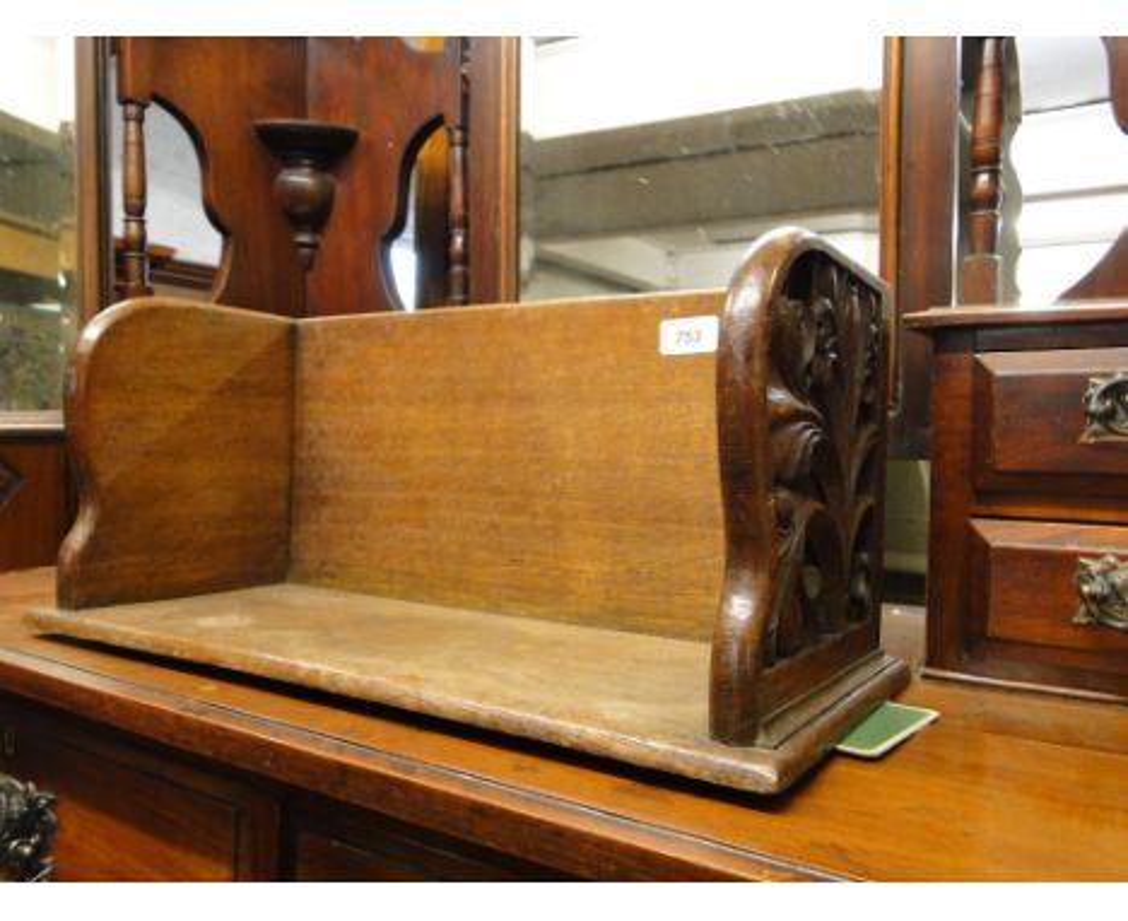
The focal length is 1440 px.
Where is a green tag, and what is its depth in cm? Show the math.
Location: (885, 729)
Endpoints: (837, 748), (933, 710)
Apparent span = sqrt((933 - 837)^2 + (748 - 710)^2) = 103 px
Physical span ≈ 5.1 cm
Depth = focal length * physical span / apparent span = 1440 * 5.1 / 103 = 71.3 cm
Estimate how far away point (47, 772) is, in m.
0.83
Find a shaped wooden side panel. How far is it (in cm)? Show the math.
Location: (177, 452)
Endpoints: (153, 599), (201, 307)
Apparent span = sqrt((201 - 153)^2 + (599 - 307)^2) = 296 px
Physical span ≈ 19.0 cm
Depth = focal length * physical span / apparent span = 1440 * 19.0 / 296 = 92.4 cm
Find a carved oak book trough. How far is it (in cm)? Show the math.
Location: (509, 512)
Endpoints: (83, 483), (878, 534)
Apparent span = sqrt((878 - 83)^2 + (534 - 483)^2) = 797 px
Physical span ≈ 47.5 cm
Depth = focal length * physical span / apparent span = 1440 * 47.5 / 797 = 85.8 cm
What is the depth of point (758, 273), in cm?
64.0
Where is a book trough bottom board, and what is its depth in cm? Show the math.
Location: (485, 671)
Endpoints: (30, 613), (847, 729)
Apparent span = sqrt((847 - 30)^2 + (729 - 613)^2) = 825 px
Physical span ≈ 43.3 cm
Depth = focal length * physical span / apparent span = 1440 * 43.3 / 825 = 75.6 cm
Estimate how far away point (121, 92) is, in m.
1.16
